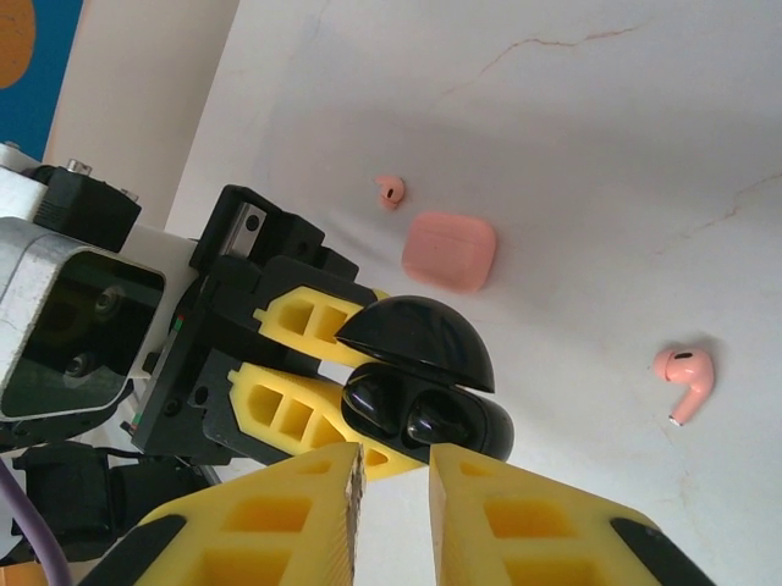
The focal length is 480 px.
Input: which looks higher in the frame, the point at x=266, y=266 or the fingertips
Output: The point at x=266, y=266 is higher in the frame.
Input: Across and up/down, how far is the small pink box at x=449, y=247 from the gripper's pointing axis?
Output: Shift 3.1 cm right and 2.7 cm down.
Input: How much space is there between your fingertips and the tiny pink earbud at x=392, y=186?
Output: Around 25.1 cm, I'd say.
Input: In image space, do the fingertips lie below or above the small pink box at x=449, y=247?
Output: In the photo, the fingertips are below the small pink box at x=449, y=247.
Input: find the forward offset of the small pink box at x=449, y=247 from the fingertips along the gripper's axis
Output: The small pink box at x=449, y=247: 18.9 cm.
